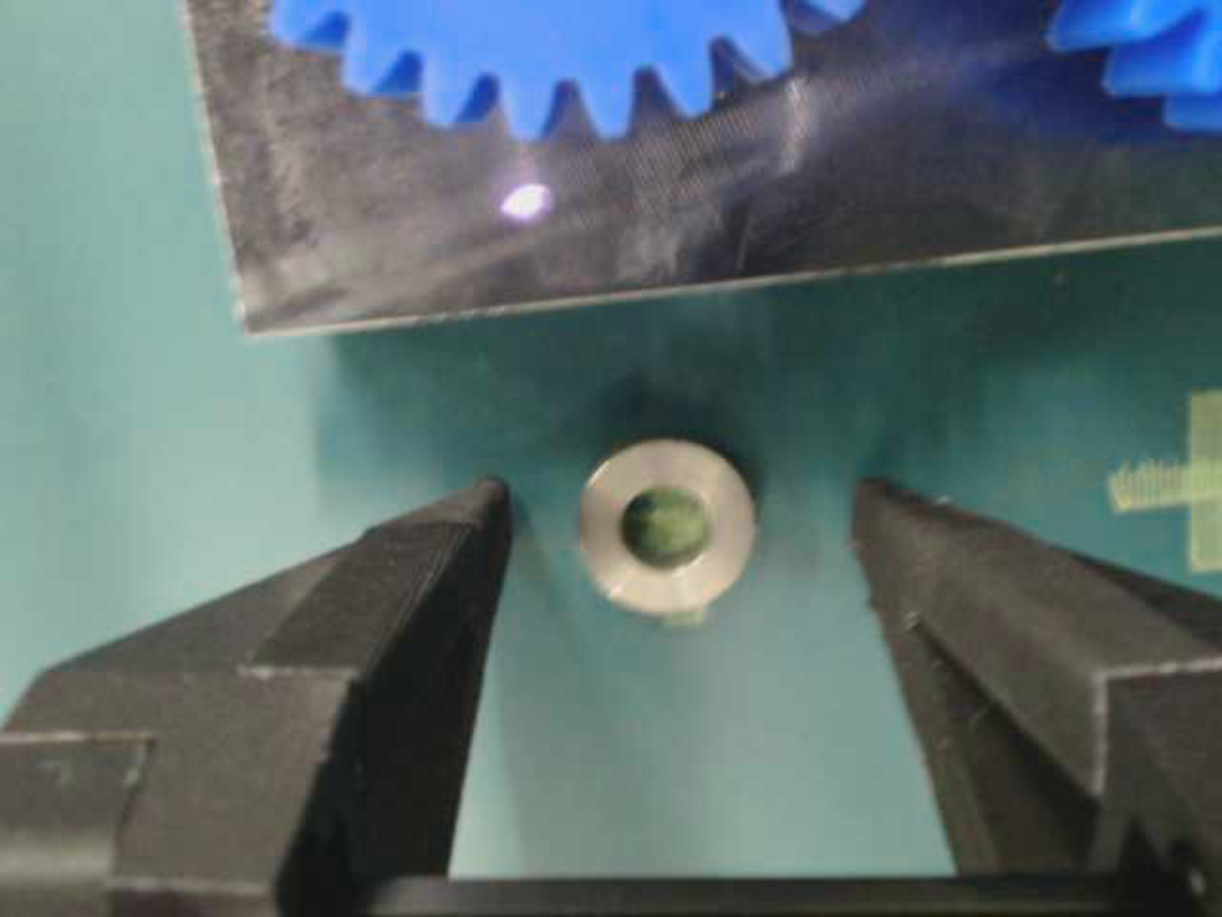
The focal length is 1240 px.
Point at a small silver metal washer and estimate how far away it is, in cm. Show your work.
Location: (667, 526)
Edges: (668, 440), (668, 616)
Span in pixels = 616 - 440 = 176 px
Physical span ≈ 2.5 cm
Distance from the camera = focal length × physical span / span in pixels = 1240 × 2.5 / 176 = 17.6 cm
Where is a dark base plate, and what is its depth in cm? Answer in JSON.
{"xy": [764, 191], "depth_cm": 13.8}
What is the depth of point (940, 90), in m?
0.13
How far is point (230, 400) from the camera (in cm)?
17.1
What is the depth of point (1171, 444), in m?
0.17
